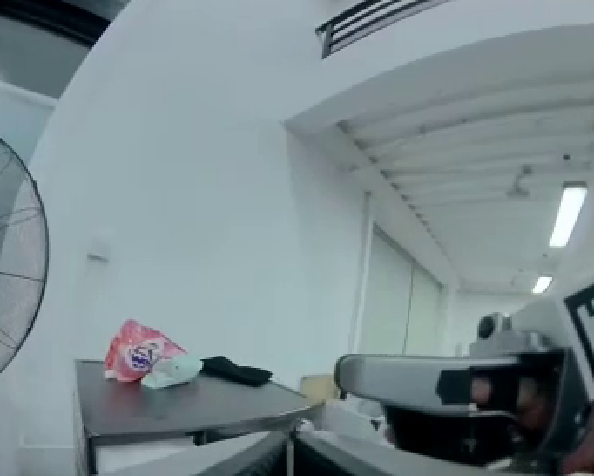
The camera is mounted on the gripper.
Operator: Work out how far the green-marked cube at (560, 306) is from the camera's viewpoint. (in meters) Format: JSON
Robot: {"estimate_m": null}
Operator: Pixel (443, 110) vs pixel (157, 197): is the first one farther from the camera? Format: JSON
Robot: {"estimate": true}
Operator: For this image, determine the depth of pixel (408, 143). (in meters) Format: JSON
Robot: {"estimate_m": 2.24}
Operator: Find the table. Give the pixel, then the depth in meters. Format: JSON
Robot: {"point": [182, 408], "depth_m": 0.45}
